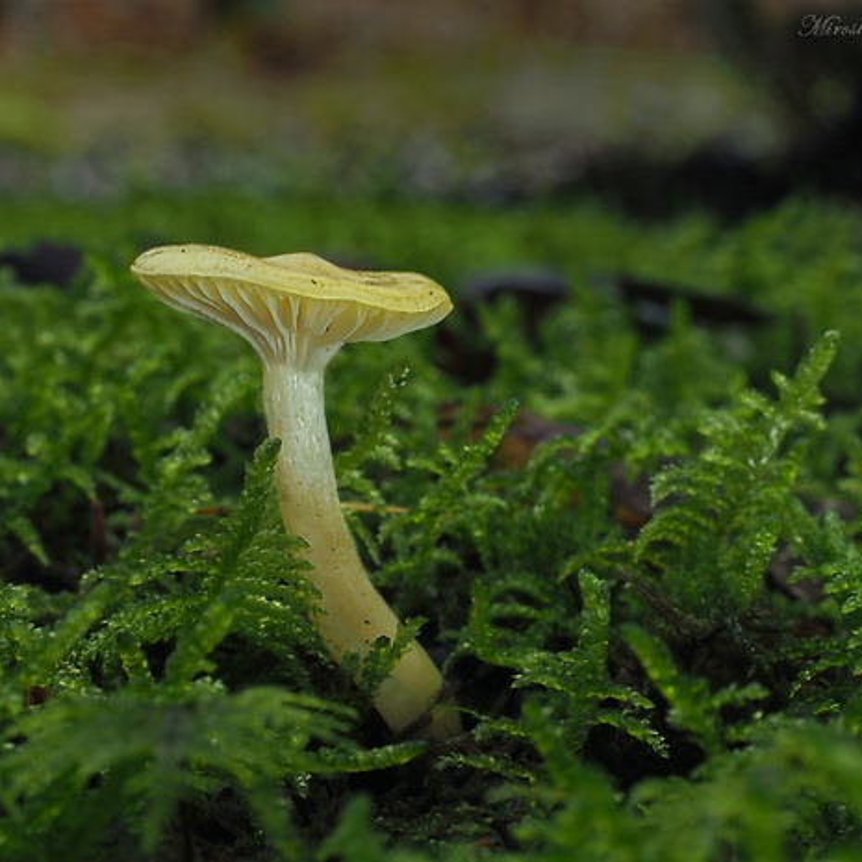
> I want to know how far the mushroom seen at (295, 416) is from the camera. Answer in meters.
0.172m
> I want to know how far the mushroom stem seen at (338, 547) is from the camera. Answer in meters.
0.170m
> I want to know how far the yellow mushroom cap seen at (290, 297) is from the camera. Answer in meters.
0.155m
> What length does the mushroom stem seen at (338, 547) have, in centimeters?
4.3cm
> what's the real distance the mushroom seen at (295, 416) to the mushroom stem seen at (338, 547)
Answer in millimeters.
15mm
